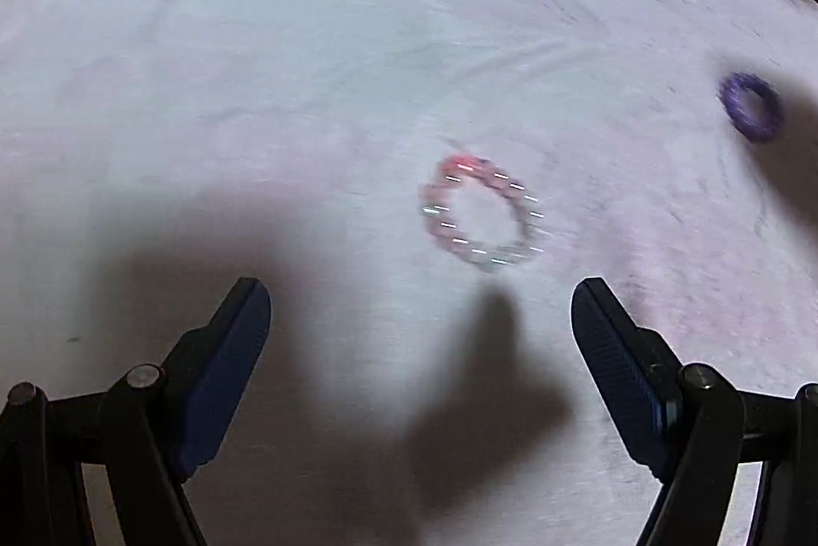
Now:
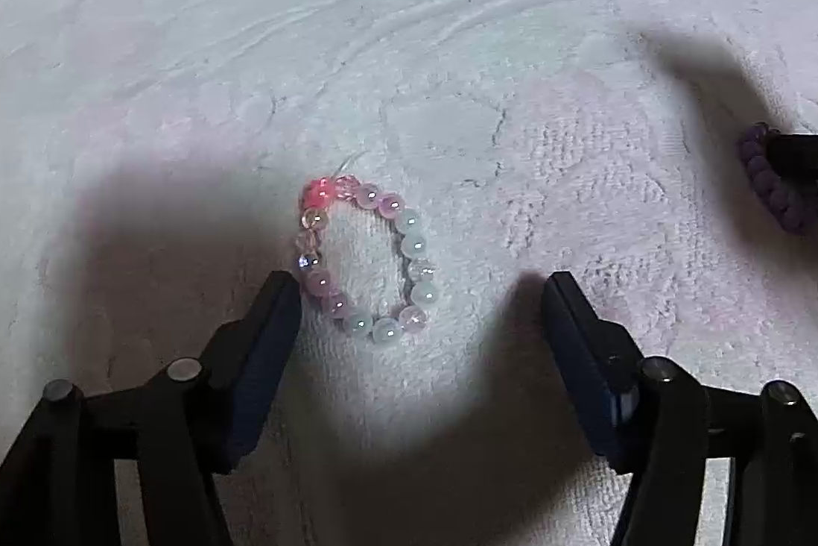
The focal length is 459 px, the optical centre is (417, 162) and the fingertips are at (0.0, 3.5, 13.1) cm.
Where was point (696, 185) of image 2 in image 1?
[710, 220]
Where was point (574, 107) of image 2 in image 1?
[610, 151]
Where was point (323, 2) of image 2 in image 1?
[393, 47]
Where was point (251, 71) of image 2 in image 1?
[334, 107]
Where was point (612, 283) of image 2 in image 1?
[642, 295]
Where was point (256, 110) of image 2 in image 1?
[344, 142]
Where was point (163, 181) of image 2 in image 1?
[257, 198]
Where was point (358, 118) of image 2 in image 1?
[431, 154]
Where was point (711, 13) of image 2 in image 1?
[734, 65]
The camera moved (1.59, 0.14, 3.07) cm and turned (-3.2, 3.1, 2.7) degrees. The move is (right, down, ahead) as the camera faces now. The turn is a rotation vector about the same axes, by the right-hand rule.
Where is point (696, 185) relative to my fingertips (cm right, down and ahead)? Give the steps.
Same point in image 1: (710, 220)
Lens distortion: too large to triangulate
Depth by eye ~ 14.7 cm
Right of the camera ~ 10.3 cm
Down from the camera ~ 0.8 cm
From the fingertips = (right, down, depth) - fingertips = (10.3, 0.8, 14.7) - (0.0, 3.5, 13.1) = (10.3, -2.7, 1.6) cm
If I closed now, would that point be between the fingertips? no
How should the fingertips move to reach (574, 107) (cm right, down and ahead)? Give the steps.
Same point in image 1: (610, 151)
Lens distortion: too large to triangulate
Depth by eye ~ 16.5 cm
Right of the camera ~ 5.9 cm
Down from the camera ~ -2.1 cm
From the fingertips = (right, down, depth) - fingertips = (5.9, -2.1, 16.5) - (0.0, 3.5, 13.1) = (5.9, -5.6, 3.4) cm
If I closed now, would that point be between the fingertips? no
